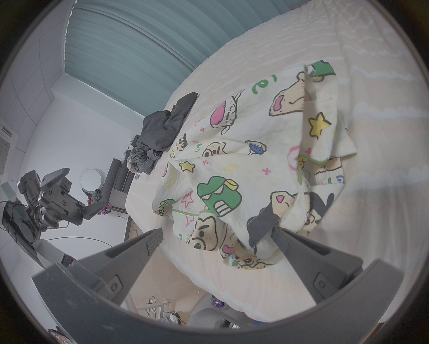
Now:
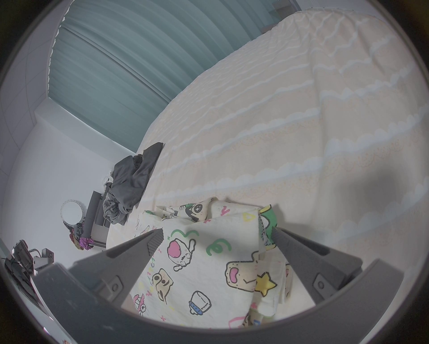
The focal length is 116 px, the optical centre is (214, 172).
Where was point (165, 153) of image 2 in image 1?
[202, 99]
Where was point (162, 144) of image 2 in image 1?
[197, 94]
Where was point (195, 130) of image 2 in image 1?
[237, 74]
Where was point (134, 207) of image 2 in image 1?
[165, 151]
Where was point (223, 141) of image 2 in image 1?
[270, 73]
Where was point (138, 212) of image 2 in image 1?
[170, 153]
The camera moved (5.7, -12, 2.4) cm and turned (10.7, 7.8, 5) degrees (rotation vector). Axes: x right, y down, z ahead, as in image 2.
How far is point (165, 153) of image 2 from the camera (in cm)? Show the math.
Match in image 1: (202, 99)
Lens distortion: too large to triangulate
Depth ~ 39.4 cm
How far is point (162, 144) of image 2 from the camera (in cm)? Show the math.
Match in image 1: (197, 94)
Lens distortion: too large to triangulate
Depth ~ 45.3 cm
